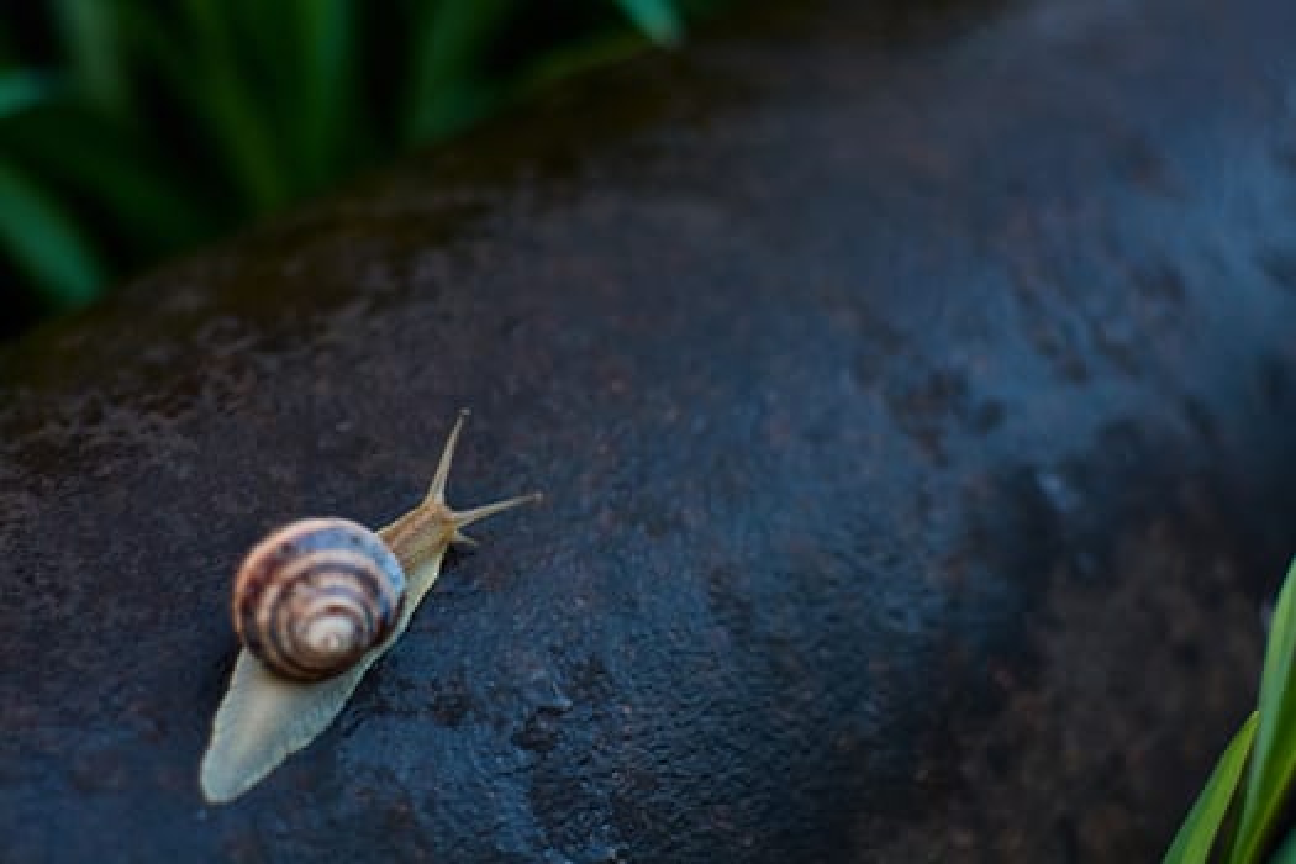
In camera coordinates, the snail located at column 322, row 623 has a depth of 37 cm.
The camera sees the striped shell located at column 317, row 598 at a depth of 37 cm.
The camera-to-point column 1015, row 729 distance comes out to 43 cm.
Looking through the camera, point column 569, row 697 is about 39 cm away.
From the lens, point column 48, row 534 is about 39 cm away.
